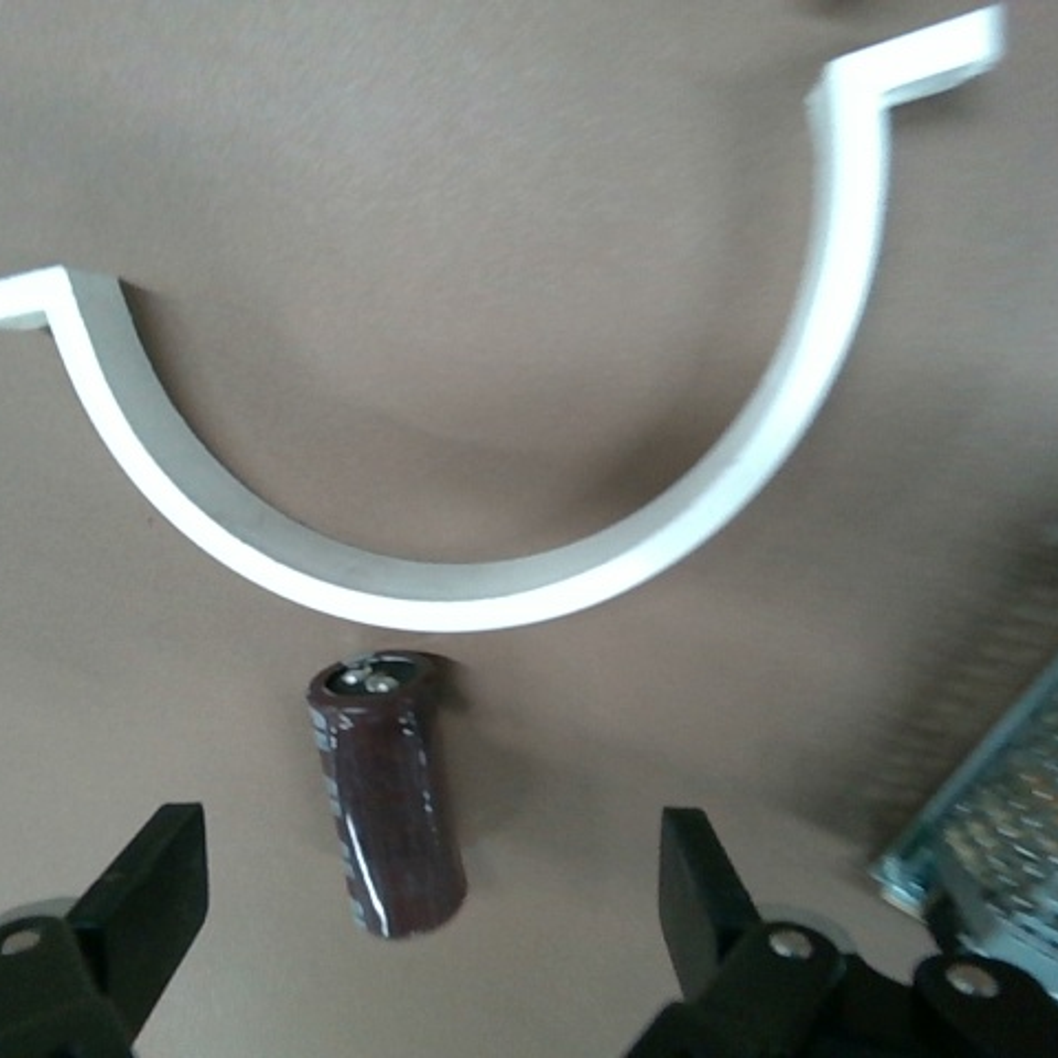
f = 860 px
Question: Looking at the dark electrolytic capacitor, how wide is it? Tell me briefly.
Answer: Somewhere near 0.027 m.

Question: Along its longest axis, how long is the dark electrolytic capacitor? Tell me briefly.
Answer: Estimated 0.066 m.

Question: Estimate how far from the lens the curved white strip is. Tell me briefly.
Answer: Estimated at 0.185 m.

